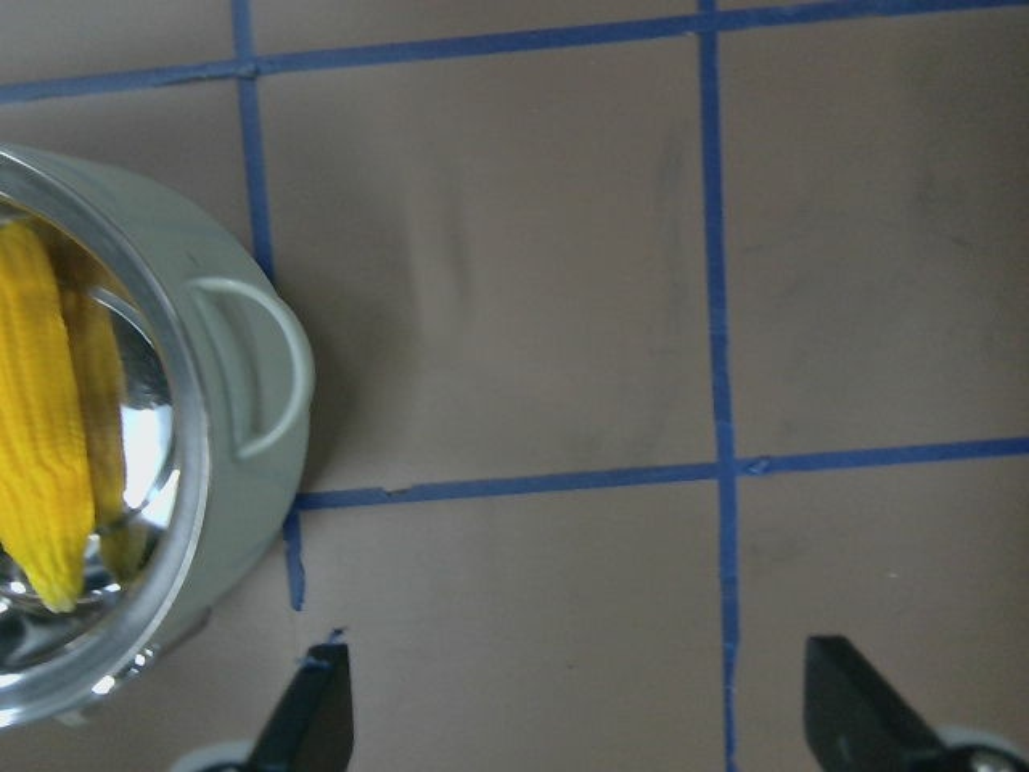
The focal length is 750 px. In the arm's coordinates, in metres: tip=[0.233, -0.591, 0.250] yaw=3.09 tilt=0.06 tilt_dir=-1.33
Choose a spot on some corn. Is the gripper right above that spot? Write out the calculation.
Corn: pixel (44, 462)
Going straight down, the gripper lands at: (552, 470)
Gap right in the image ~ -0.225 m
Gap up in the image ~ 0.023 m
Image right, in the arm's axes = (cos(yaw), sin(yaw)) = (cos(3.09), sin(3.09)) = (-0.999, 0.052)
Image up, in the arm's axes = (-sin(yaw), cos(yaw)) = (-0.052, -0.999)
Move = gap right * image right + gap up * image up = -0.225 * (-0.999, 0.052) + 0.023 * (-0.052, -0.999) = (0.224, -0.035) m
Target = tip + move = (0.233, -0.591) + (0.224, -0.035) = (0.457, -0.626) m
Length of the move = sqrt(0.224**2 + (-0.035)**2) = 0.227 m
Lined up (within 0.02 m)? 0.227 >= 0.02, so no
